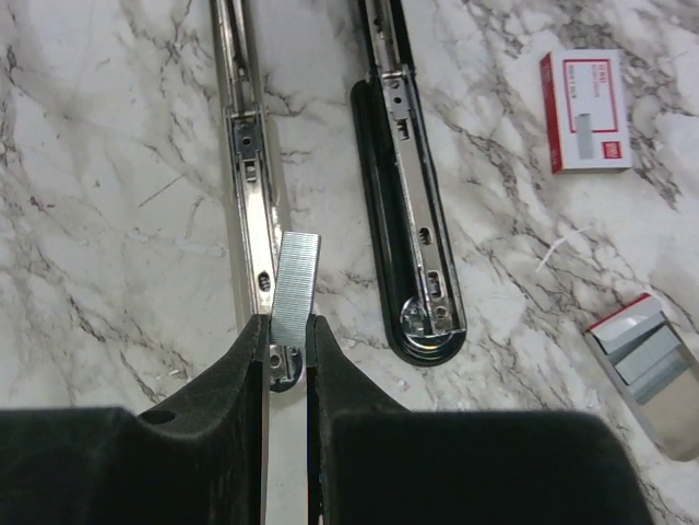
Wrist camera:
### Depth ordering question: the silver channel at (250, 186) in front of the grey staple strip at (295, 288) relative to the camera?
no

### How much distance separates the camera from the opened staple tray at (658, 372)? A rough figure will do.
26 cm

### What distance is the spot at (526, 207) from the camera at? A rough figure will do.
27 cm

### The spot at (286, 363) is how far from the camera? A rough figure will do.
23 cm

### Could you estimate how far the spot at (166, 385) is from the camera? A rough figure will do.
24 cm

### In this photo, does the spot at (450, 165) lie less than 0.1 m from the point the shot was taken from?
no

